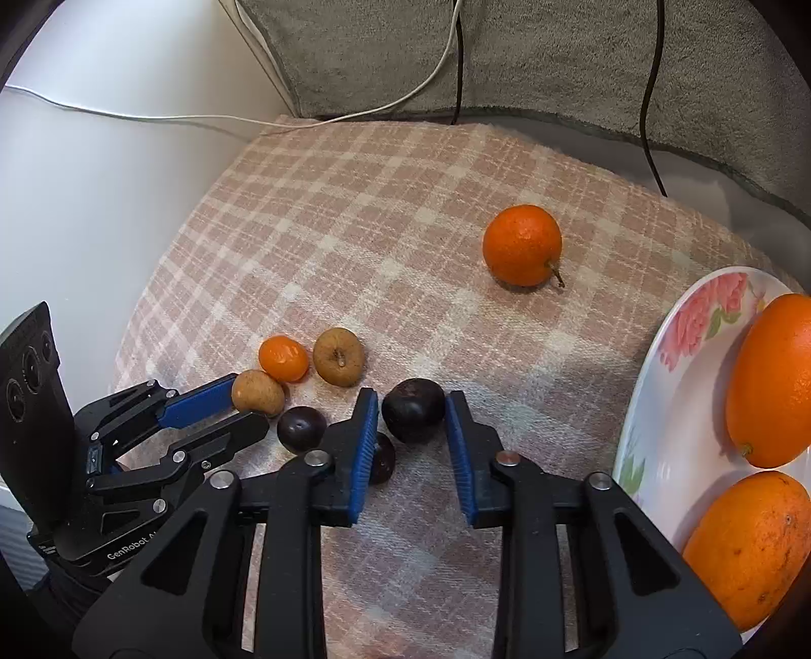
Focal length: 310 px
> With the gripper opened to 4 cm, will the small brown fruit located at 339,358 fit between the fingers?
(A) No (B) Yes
B
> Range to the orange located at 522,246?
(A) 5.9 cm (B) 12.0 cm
B
